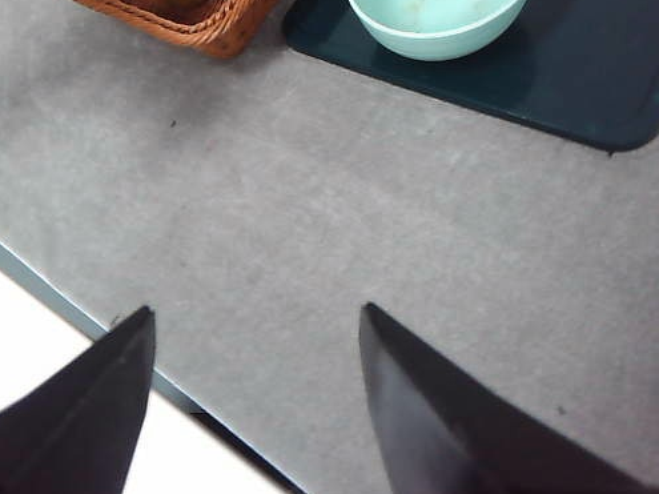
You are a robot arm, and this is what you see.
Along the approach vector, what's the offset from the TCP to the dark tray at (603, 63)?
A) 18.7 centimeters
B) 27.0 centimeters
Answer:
B
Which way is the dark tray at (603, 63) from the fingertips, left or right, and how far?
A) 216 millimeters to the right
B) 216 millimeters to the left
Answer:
A
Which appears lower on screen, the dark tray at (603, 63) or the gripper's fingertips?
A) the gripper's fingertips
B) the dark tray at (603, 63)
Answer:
A
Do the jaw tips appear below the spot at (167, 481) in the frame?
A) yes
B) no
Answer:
B
